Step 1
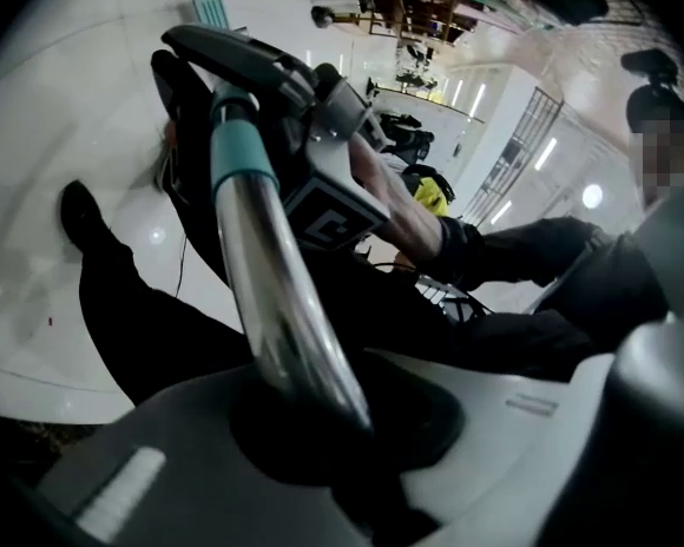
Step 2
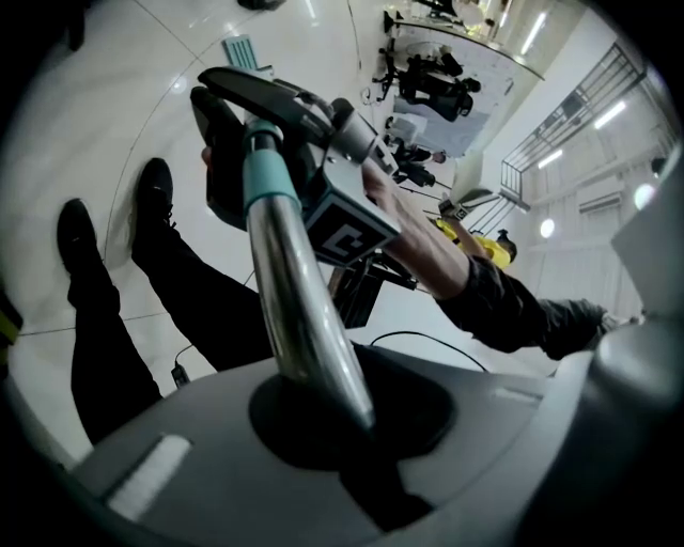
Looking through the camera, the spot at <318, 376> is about 62 mm away.
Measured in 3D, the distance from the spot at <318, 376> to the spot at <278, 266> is 52 mm.
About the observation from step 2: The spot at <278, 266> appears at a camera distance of 72 mm.
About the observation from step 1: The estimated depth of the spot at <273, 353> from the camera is 63 mm.
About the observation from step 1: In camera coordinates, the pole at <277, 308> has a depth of 65 mm.
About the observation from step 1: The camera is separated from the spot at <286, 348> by 63 mm.
